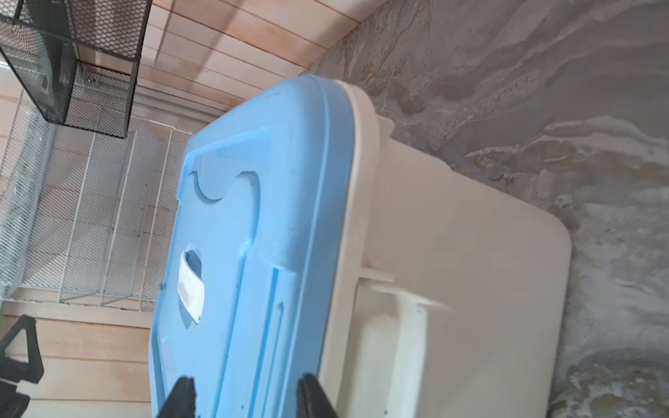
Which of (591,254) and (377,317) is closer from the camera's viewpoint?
(377,317)

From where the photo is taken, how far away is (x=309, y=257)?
124 mm

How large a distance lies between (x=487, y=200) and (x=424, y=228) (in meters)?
0.048

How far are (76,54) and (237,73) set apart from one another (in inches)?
10.69

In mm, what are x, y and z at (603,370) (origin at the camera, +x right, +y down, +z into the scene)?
(131, 76, 228)

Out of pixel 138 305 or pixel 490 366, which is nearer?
pixel 490 366

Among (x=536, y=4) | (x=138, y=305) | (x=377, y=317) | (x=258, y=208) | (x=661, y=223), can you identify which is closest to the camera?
(x=377, y=317)

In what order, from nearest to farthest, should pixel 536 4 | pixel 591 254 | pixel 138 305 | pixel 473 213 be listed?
1. pixel 473 213
2. pixel 591 254
3. pixel 536 4
4. pixel 138 305

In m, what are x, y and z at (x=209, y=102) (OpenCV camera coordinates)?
(-0.276, -0.220, 0.740)

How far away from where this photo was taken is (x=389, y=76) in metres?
0.403

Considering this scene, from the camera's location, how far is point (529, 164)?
273mm

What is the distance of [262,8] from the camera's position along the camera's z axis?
451mm

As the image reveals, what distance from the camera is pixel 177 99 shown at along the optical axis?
2.370 feet

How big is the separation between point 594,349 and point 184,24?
1.792 feet

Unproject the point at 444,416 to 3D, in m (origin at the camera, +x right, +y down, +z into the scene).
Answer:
(0.047, 0.090, 0.190)

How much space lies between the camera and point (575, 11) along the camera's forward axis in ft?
0.867

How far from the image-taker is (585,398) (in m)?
0.232

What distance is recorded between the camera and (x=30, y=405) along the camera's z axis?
1.901 ft

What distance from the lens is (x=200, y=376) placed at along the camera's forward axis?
196 millimetres

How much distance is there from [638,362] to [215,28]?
525 millimetres

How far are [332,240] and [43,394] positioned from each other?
0.791 metres
